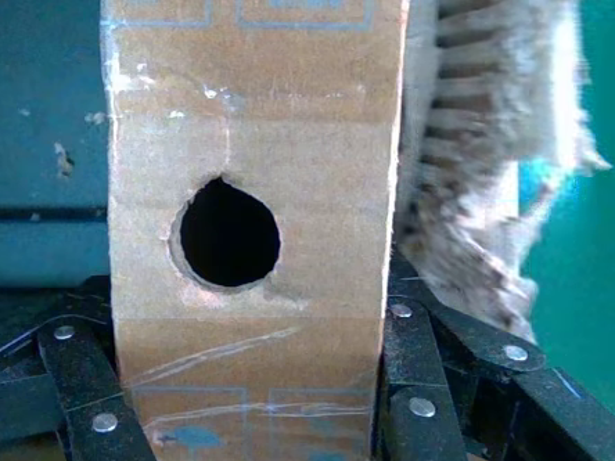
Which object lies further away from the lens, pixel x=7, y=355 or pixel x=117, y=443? pixel x=7, y=355
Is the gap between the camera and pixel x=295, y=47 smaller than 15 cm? yes
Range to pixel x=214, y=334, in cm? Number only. 10.8
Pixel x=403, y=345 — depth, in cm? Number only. 11.3
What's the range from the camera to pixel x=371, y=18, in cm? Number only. 9.7
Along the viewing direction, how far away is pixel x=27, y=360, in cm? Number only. 10.6
